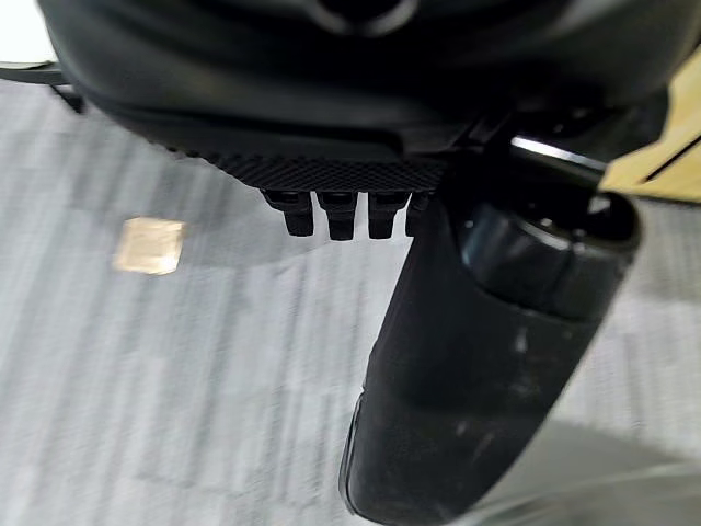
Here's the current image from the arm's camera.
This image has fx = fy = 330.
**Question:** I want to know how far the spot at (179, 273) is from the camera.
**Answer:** It's about 27.5 in away.

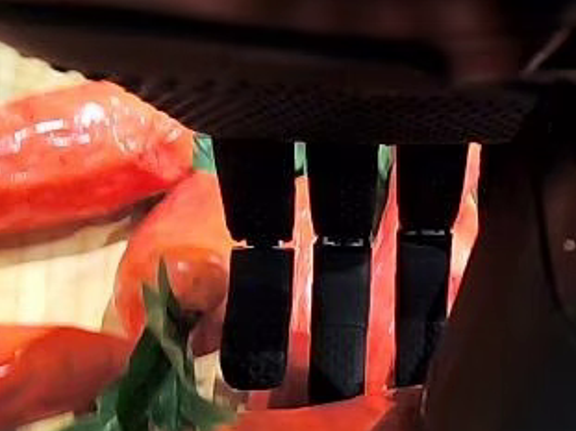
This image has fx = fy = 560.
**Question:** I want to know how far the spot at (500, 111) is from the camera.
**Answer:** It's about 2.7 in away.

